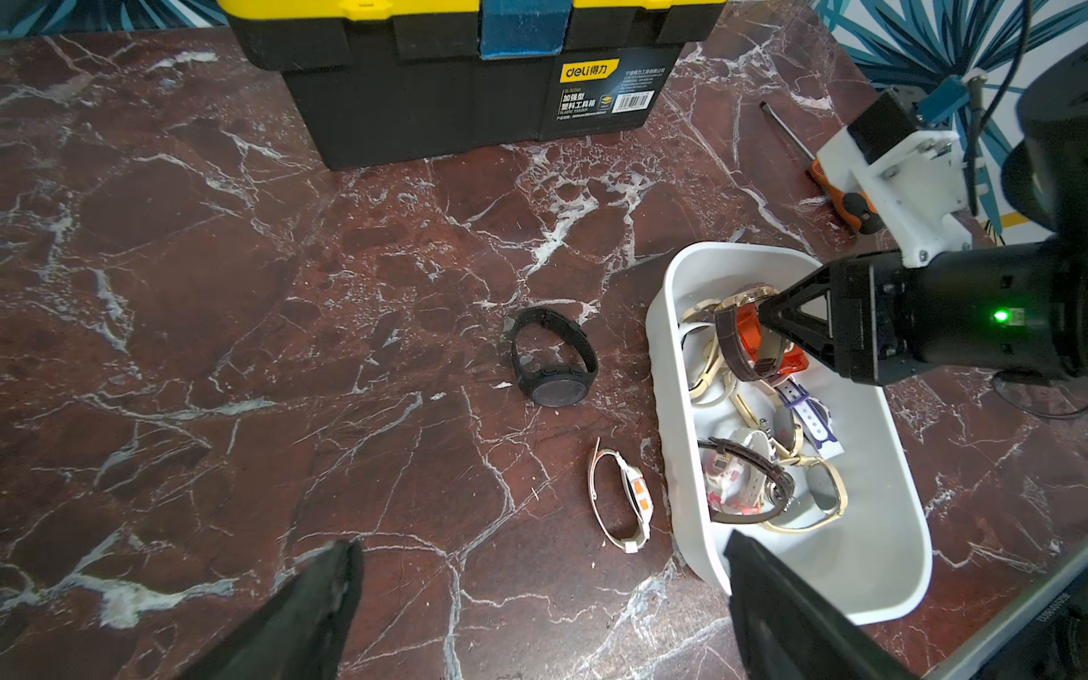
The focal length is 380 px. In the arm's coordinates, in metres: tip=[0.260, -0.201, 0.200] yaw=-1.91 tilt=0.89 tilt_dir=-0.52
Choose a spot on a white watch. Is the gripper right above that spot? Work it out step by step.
White watch: pixel (624, 501)
Going straight down, the gripper lands at: (485, 527)
Offset right in the image ≈ 0.103 m
Offset up in the image ≈ 0.015 m
Image right, in the arm's axes = (cos(yaw), sin(yaw)) = (cos(-1.91), sin(-1.91)) = (-0.333, -0.943)
Image up, in the arm's axes = (-sin(yaw), cos(yaw)) = (0.943, -0.333)
Move = offset right × image right + offset up × image up = 0.103 × (-0.333, -0.943) + 0.015 × (0.943, -0.333) = (-0.020, -0.102) m
Goal = tip + move = (0.260, -0.201) + (-0.020, -0.102) = (0.240, -0.303) m
Distance to move = √((-0.020)² + (-0.102)²) = 0.104 m
Lined up (within 0.02 m)? 0.104 ≥ 0.02, so no
